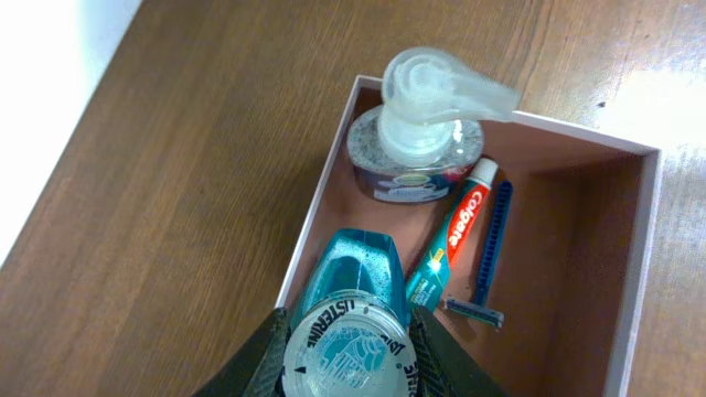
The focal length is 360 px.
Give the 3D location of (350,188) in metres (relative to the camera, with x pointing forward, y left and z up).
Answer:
(0.314, 0.004, 0.010)

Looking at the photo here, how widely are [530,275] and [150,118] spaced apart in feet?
1.262

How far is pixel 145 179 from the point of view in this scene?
0.348m

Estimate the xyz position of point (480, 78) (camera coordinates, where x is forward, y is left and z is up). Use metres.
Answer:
(0.148, -0.052, 0.050)

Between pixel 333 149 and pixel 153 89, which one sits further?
pixel 153 89

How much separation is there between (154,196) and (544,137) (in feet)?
1.108

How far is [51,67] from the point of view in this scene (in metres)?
0.334

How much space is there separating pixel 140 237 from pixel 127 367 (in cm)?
11.4

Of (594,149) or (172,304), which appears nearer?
(594,149)

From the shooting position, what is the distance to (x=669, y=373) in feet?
0.860

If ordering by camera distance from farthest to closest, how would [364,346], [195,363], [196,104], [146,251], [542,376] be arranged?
[196,104] > [146,251] > [195,363] > [542,376] > [364,346]

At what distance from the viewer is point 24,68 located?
314 mm

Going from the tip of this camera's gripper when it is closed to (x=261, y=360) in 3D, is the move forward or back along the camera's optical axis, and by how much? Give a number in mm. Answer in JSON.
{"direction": "back", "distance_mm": 29}

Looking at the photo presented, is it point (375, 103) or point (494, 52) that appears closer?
point (375, 103)

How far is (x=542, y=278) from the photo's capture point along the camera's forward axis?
285mm

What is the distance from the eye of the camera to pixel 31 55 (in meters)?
0.316

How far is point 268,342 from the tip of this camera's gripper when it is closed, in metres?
0.028

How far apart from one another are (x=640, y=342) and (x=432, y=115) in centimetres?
26.0

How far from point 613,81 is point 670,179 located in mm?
96

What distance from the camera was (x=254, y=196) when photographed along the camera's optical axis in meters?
0.331

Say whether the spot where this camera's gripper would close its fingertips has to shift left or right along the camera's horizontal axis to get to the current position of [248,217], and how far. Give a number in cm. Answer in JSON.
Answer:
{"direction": "left", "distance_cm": 9.6}

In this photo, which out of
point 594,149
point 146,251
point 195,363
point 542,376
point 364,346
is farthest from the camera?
point 146,251

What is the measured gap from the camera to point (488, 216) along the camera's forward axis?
30.1 centimetres

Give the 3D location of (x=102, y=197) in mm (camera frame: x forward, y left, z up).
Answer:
(349, 249, 2)

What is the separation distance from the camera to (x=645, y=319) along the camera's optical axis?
0.272m

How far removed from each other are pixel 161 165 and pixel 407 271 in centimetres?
25.6

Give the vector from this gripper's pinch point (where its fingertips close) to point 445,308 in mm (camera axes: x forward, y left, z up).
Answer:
(194, -74, -54)
